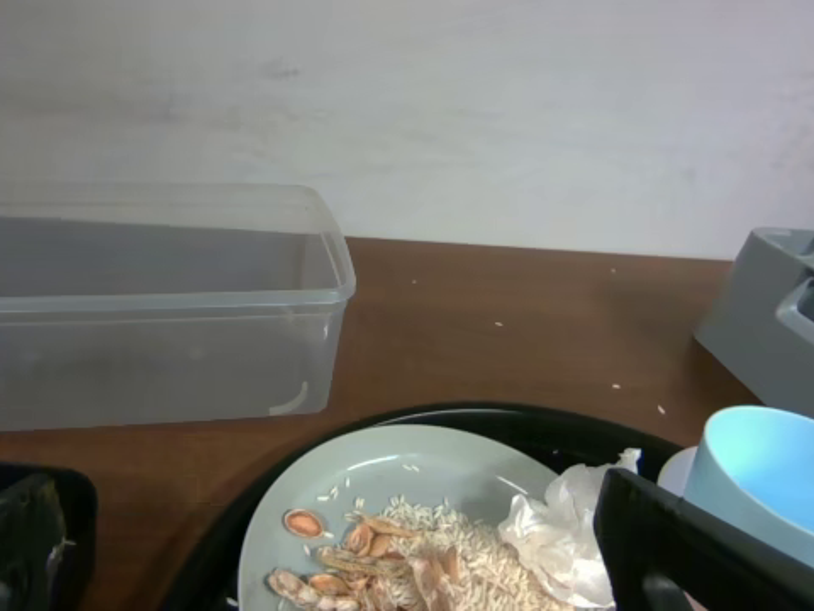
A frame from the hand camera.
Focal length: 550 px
Measured along the approach axis, the fingertips are short of the white round plate at <473, 472> by 0.172 m.
Aligning the TCP with the white round plate at <473, 472> requires a shift to the right.
